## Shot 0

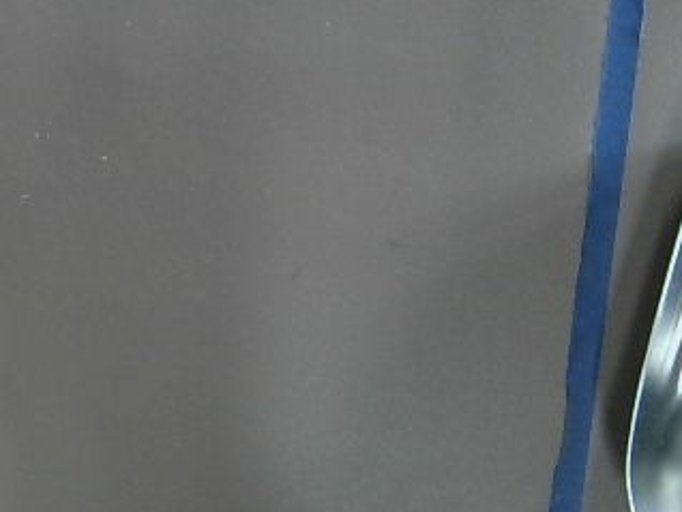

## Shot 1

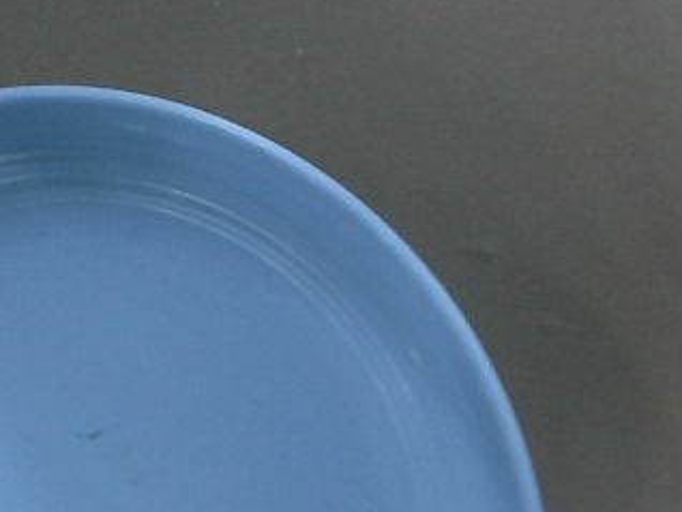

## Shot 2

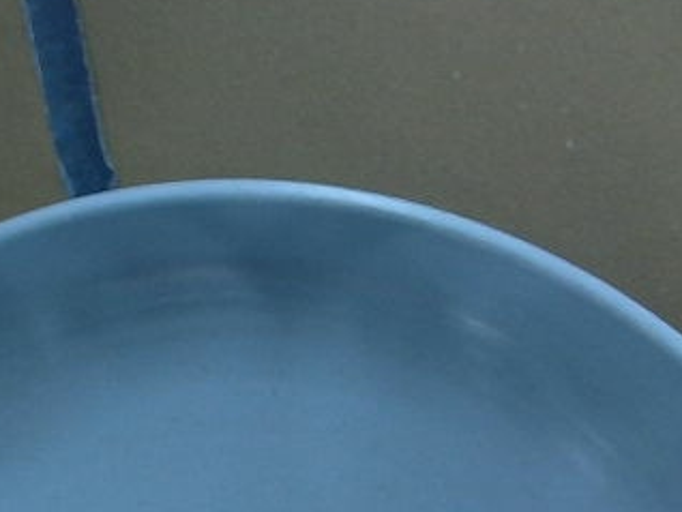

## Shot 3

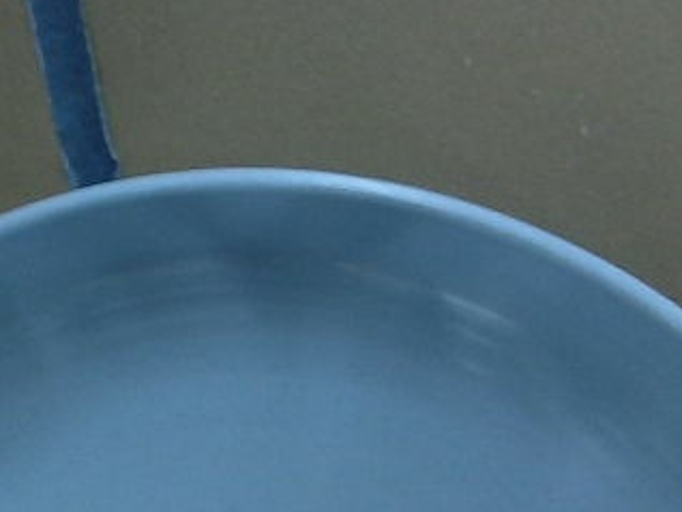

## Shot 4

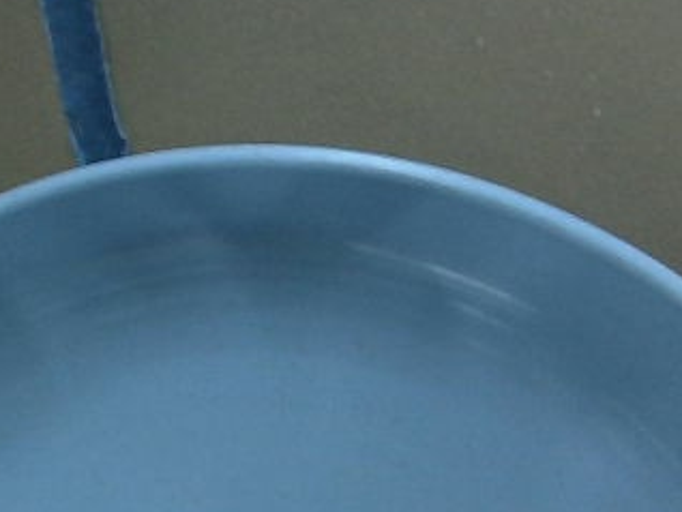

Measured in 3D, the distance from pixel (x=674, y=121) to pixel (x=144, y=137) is 86mm.
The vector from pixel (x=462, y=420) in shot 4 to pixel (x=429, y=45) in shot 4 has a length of 61mm.
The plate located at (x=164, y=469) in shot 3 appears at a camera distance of 160mm.
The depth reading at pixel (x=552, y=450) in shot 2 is 162mm.
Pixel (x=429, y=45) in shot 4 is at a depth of 167mm.
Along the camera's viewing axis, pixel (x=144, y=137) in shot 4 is 166mm out.
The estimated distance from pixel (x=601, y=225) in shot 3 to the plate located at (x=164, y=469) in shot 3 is 81mm.
